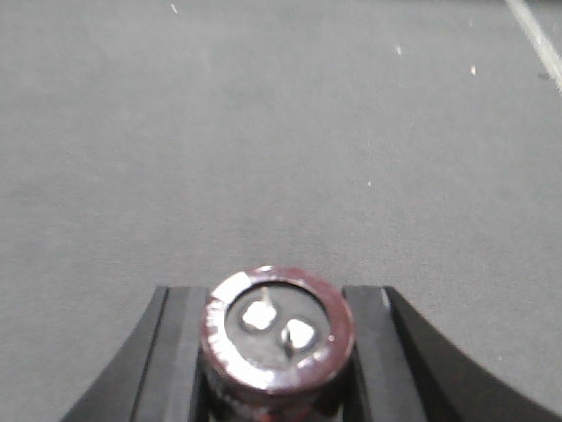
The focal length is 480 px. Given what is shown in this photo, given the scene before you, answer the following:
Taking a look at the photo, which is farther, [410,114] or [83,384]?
[410,114]

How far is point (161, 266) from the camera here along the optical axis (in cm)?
40.8

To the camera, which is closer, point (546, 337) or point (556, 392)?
point (556, 392)

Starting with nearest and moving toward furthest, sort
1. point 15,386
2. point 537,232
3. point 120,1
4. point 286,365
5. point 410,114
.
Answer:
point 286,365 → point 15,386 → point 537,232 → point 410,114 → point 120,1

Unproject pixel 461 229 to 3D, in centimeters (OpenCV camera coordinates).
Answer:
(17.0, 1.7, 45.7)

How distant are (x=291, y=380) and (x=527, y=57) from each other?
0.709 meters

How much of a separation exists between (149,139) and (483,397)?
476 mm

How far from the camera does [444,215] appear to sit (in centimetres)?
46.7

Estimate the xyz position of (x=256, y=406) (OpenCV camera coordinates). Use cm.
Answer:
(-0.4, 3.4, 8.5)

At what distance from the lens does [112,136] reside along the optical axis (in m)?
0.504

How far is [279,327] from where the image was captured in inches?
3.57

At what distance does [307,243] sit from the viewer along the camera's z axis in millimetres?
433

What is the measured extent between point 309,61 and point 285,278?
562 mm

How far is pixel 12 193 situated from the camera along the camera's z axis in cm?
44.5

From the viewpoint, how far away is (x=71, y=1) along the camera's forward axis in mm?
672

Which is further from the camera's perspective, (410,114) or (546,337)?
(410,114)

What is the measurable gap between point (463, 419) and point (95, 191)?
0.439 metres

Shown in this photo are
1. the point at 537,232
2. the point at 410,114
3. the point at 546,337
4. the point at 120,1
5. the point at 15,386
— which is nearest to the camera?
the point at 15,386

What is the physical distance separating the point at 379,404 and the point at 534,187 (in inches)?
19.26

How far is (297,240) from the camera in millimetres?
434

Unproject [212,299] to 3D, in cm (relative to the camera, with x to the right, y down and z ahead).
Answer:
(-1.3, 1.7, 9.4)

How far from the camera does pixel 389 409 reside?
0.080 meters

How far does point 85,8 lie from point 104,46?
10.3 centimetres
